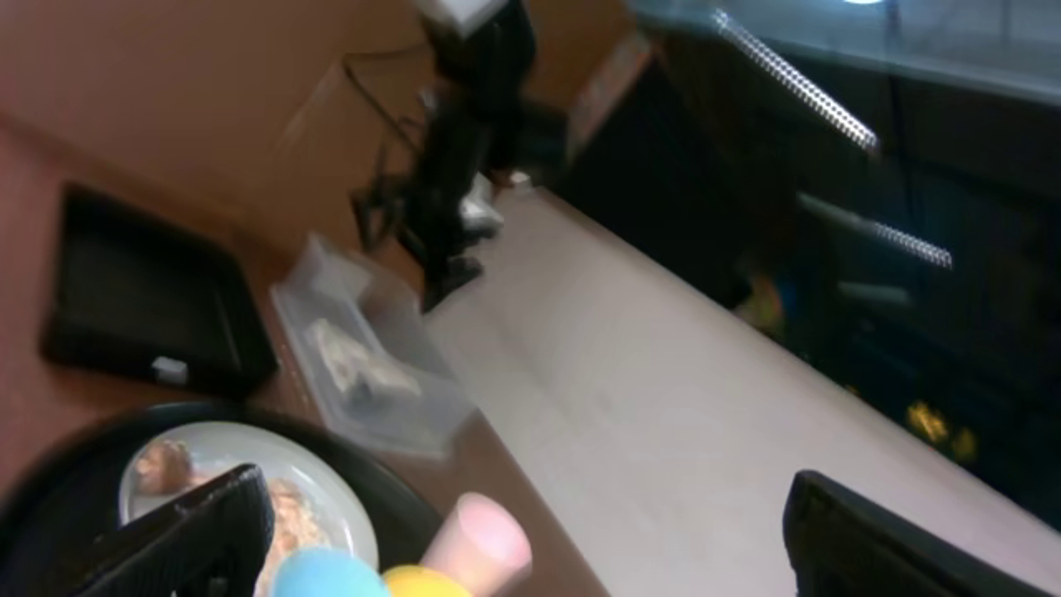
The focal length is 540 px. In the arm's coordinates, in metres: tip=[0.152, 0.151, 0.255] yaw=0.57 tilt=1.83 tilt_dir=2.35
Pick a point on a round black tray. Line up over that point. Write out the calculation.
Round black tray: pixel (60, 506)
Going straight down, the gripper lands: below the picture
Offset right in the picture ~ -0.148 m
Offset up in the picture ~ 0.205 m
Picture right, in the arm's axes = (cos(yaw), sin(yaw)) = (cos(0.57), sin(0.57)) = (0.842, 0.540)
Picture up, in the arm's axes = (-sin(yaw), cos(yaw)) = (-0.540, 0.842)
Move = offset right * picture right + offset up * picture up = -0.148 * (0.842, 0.540) + 0.205 * (-0.540, 0.842) = (-0.235, 0.093) m
Target = tip + move = (0.152, 0.151) + (-0.235, 0.093) = (-0.083, 0.244) m
Distance to move = sqrt((-0.235)**2 + 0.093**2) = 0.253 m
Already lined up (within 0.02 m)? 0.253 >= 0.02, so no
